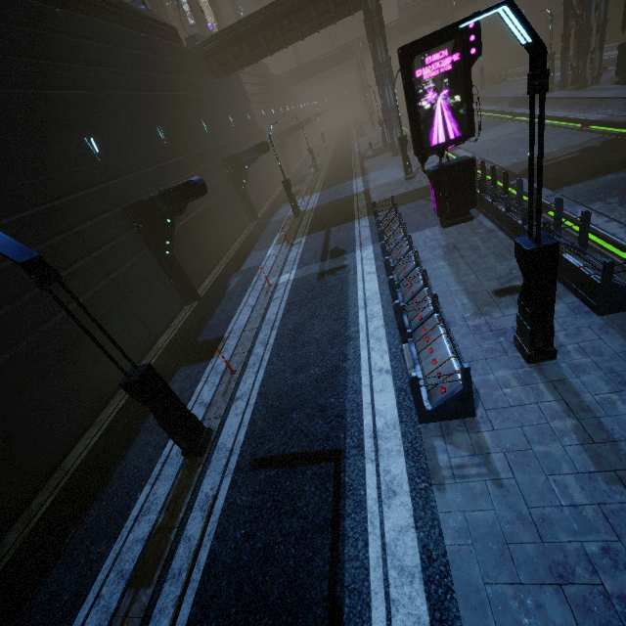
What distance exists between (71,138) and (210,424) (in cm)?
1182

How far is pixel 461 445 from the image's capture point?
537cm

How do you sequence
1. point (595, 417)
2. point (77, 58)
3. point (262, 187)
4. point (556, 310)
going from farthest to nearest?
1. point (262, 187)
2. point (77, 58)
3. point (556, 310)
4. point (595, 417)

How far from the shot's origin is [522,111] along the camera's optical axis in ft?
84.3

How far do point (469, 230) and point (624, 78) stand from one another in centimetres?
2068

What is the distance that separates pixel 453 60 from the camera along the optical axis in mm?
9617

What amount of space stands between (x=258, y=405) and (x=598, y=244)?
11364 millimetres

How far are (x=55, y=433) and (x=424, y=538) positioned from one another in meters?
9.92

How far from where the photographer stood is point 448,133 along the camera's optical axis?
35.1 feet

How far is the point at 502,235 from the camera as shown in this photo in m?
10.4

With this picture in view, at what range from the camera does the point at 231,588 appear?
482cm

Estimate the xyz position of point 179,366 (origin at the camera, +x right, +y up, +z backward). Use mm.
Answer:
(-4606, -1839, -10797)

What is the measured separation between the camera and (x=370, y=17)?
2183cm

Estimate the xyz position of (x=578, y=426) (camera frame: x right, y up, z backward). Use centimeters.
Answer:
(422, -181, -498)

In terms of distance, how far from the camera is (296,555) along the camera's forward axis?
488 centimetres

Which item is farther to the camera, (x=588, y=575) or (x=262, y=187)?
(x=262, y=187)

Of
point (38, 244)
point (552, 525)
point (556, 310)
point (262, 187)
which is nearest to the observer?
point (552, 525)

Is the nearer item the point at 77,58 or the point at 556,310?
the point at 556,310

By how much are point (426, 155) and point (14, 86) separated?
44.5 ft

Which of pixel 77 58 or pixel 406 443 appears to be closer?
pixel 406 443

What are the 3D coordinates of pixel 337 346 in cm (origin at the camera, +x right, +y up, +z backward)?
(69, -94, -868)

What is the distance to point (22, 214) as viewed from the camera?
920 centimetres

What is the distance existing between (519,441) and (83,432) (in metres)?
11.4
